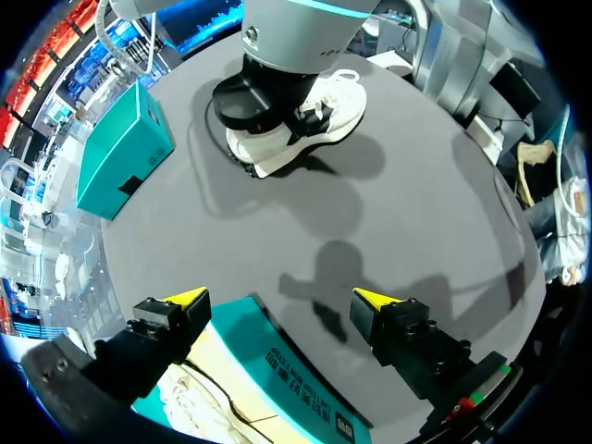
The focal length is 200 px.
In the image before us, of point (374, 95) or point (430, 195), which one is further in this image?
point (374, 95)

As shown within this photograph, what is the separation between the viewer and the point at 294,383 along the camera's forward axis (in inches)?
7.13

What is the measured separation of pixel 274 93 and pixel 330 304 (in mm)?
289

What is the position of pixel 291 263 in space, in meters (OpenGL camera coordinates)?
(0.003, -0.064, -0.298)

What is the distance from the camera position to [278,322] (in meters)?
0.28

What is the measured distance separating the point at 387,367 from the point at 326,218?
0.911 feet

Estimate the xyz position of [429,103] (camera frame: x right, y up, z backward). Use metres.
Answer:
(0.360, 0.306, -0.338)

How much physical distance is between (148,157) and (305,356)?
53.4cm

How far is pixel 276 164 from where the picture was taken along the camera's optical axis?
32.9cm

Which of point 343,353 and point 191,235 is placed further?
point 191,235

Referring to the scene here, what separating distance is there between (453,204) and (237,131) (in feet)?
1.33

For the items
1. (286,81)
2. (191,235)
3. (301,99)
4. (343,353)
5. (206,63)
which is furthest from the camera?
(206,63)

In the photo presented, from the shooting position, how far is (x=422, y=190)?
292 mm

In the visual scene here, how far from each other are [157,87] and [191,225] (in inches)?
30.67

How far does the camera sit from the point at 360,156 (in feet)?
1.07

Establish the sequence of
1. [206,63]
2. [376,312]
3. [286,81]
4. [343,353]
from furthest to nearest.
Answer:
[206,63], [343,353], [286,81], [376,312]

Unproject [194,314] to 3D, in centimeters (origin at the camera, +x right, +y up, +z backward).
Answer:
(-4.5, -4.4, -7.7)

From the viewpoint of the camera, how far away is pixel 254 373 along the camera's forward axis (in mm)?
146

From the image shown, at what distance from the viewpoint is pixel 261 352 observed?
187mm

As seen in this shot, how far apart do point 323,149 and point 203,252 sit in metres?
0.29

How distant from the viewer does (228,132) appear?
0.28m

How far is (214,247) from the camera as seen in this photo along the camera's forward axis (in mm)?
326

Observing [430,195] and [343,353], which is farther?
[430,195]
